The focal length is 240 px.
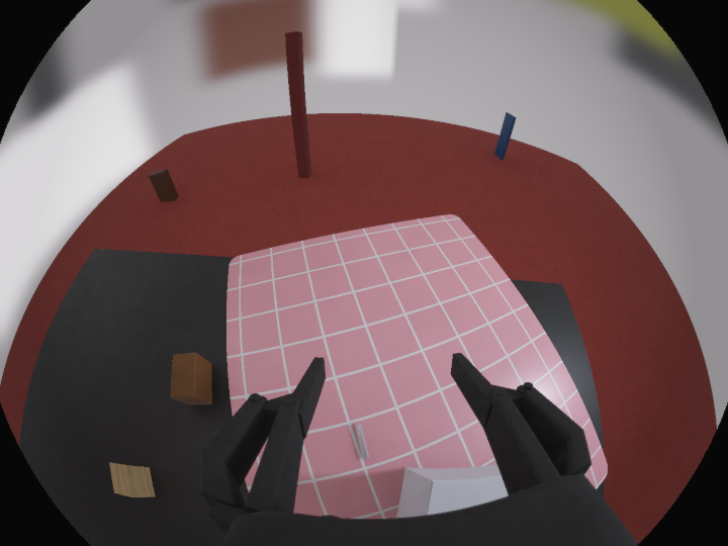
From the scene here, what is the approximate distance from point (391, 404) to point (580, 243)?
2447 millimetres

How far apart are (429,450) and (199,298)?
1.157 feet

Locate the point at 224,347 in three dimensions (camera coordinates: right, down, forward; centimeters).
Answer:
(-17.1, 9.2, 25.2)

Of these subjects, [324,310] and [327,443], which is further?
[324,310]

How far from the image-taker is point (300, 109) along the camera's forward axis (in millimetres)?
1474

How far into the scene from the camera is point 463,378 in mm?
105

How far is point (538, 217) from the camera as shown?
5.755 ft

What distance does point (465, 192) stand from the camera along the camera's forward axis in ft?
6.219

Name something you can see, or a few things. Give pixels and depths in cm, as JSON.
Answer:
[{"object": "block", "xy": [191, 379], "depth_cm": 18.6}]

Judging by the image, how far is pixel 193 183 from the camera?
2019 millimetres

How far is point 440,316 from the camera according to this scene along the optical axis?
29.0 centimetres

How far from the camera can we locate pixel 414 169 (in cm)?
211.9

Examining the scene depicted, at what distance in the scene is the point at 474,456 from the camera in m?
0.179

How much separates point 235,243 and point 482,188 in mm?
2131

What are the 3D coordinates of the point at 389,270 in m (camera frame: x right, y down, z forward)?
(0.036, -0.004, 0.337)

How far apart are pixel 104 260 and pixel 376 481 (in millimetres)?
704

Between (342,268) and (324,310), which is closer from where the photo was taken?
(324,310)
